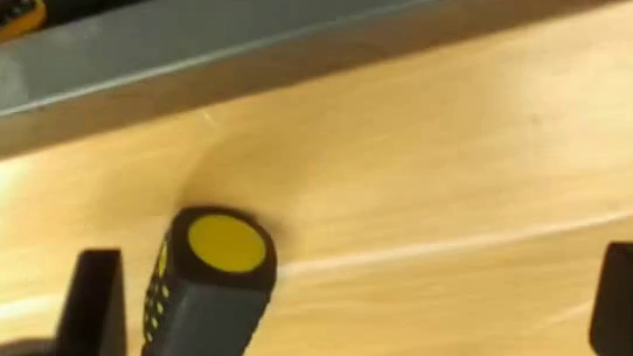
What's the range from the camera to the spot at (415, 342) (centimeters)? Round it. It's roughly 30 centimeters from the lens.
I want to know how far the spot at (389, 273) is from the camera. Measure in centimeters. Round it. The camera is 27 centimeters from the spot at (389, 273).
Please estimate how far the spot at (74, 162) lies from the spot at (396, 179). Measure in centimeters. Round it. Close to 9 centimeters.
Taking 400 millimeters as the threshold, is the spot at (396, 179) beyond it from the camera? Nope.
